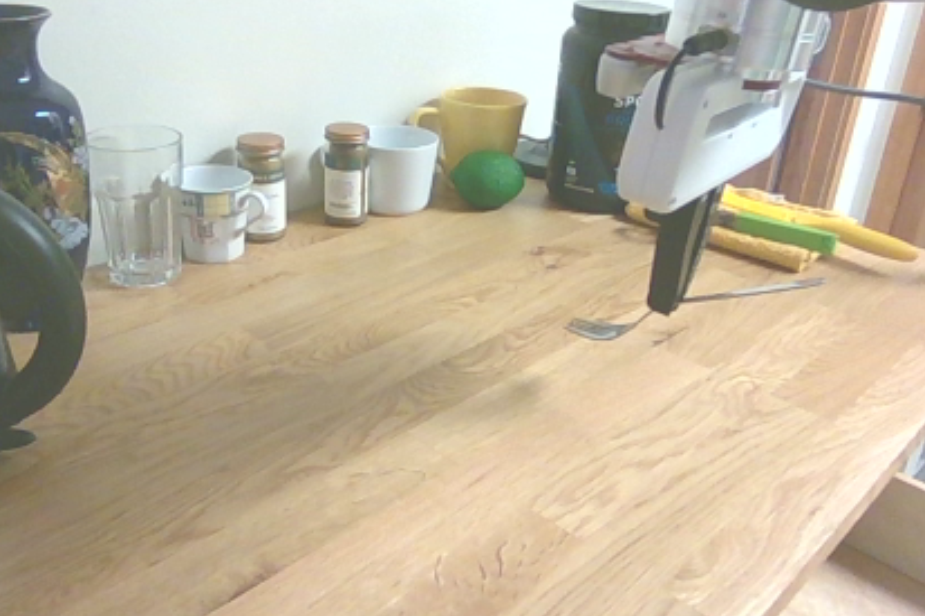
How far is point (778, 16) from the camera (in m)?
0.49
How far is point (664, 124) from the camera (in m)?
0.48
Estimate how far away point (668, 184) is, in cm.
48.8
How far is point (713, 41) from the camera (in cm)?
49.4
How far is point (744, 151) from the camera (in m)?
0.57
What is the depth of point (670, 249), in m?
0.59
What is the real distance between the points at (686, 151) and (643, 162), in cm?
2.4
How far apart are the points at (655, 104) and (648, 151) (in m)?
0.03
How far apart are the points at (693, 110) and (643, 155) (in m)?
0.04
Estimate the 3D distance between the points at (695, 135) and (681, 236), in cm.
10.8
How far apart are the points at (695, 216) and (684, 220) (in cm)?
0.9
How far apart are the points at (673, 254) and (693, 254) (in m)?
0.01
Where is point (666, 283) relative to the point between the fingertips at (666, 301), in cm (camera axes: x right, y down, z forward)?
-0.5, -1.3, -1.6
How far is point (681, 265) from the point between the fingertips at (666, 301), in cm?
3.9
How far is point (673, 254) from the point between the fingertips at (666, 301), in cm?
4.4
